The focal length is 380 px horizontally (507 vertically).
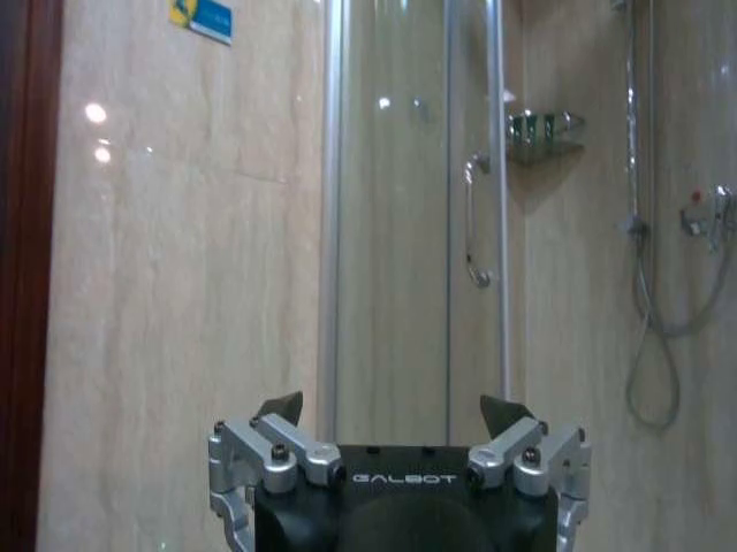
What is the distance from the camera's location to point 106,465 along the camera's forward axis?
66.0 centimetres

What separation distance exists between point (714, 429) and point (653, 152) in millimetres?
602

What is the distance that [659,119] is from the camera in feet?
3.703

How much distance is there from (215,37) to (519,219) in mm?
1108

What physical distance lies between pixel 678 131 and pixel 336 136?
984 millimetres

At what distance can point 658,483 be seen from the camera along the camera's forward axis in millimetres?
1071

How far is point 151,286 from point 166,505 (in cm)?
31.4

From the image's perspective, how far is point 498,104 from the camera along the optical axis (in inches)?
24.33

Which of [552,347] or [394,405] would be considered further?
[552,347]

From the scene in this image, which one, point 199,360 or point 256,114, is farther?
point 256,114

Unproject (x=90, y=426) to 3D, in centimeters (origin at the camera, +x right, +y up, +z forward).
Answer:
(-49.9, -19.5, 65.0)

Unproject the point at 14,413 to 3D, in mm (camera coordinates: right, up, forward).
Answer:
(-566, -161, 585)

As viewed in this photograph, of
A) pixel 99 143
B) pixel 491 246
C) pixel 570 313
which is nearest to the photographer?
pixel 491 246

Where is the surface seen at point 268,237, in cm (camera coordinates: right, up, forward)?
(-24.2, 6.7, 84.8)

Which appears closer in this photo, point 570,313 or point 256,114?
point 256,114

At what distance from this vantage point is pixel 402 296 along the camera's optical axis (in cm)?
72.6

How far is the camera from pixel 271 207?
855 mm

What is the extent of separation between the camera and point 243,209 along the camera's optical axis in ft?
2.685

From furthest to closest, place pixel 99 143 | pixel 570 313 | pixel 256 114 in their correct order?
pixel 570 313 → pixel 256 114 → pixel 99 143

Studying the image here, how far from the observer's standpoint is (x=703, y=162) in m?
1.046

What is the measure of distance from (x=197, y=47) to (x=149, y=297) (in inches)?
15.62

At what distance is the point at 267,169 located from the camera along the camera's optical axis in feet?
2.800

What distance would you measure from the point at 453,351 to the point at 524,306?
2.967 ft
